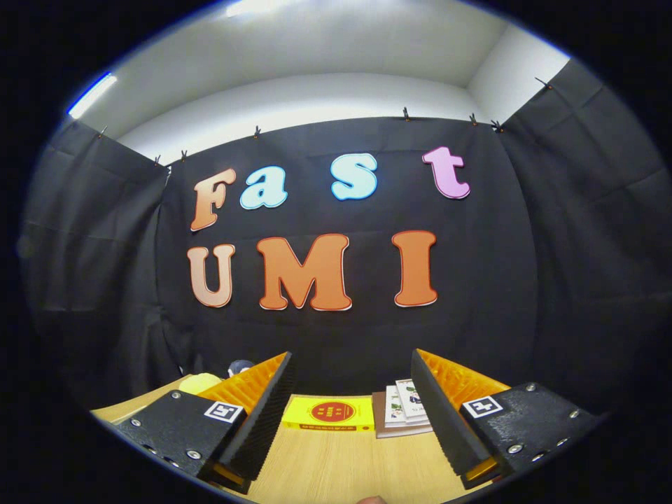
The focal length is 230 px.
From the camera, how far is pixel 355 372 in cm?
75.3

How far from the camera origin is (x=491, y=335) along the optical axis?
2.241ft

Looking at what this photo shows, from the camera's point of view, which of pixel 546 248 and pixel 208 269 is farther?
pixel 208 269

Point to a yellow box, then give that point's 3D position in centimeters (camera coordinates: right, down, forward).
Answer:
(329, 413), at (-2.9, 54.6, 51.9)

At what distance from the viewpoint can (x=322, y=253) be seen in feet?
2.78

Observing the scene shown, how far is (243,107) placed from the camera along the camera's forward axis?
4.127 ft

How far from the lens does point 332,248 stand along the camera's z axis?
84.2 centimetres

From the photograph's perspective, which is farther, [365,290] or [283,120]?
[283,120]

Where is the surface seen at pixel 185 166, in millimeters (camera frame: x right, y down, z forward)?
(-978, -638, 1157)

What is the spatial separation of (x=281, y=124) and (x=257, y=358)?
55.29 inches

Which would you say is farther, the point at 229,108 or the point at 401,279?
the point at 229,108

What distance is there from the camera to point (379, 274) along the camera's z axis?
2.627ft

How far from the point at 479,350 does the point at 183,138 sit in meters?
2.43

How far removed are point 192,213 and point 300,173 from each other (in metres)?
0.64

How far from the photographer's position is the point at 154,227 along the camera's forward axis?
104.8 centimetres

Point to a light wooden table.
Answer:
(343, 470)

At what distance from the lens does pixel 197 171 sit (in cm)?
111.3

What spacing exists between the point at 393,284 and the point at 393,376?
40.9cm

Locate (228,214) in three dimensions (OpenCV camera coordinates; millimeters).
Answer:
(-505, -205, 986)
